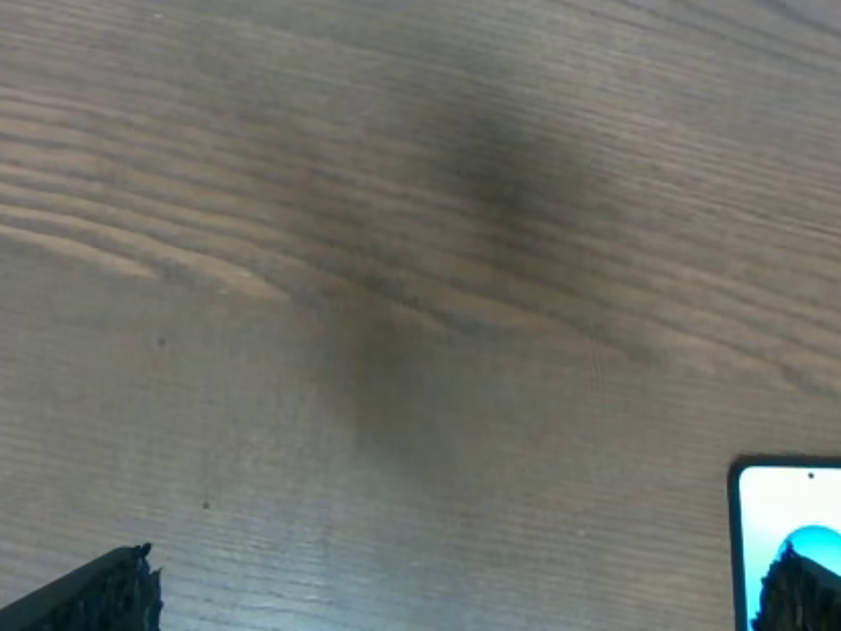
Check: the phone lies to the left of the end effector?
no
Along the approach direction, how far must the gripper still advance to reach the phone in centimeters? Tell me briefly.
It's 17.3cm.
